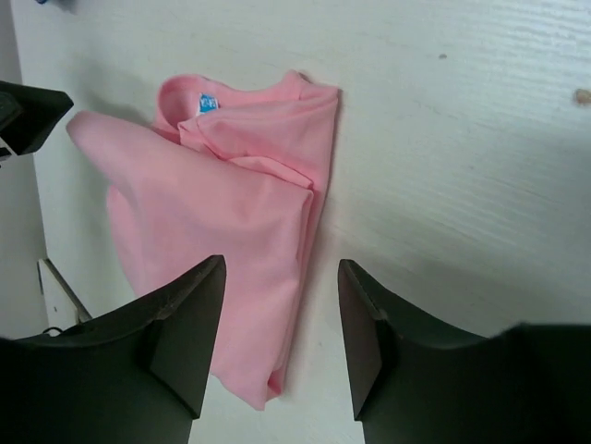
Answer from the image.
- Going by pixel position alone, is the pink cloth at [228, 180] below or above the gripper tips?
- above
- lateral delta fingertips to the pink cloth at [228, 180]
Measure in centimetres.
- left by 3.7 cm
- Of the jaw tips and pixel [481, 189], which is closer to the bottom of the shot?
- the jaw tips
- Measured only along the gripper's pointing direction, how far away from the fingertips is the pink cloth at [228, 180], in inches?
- approx. 3.4 in
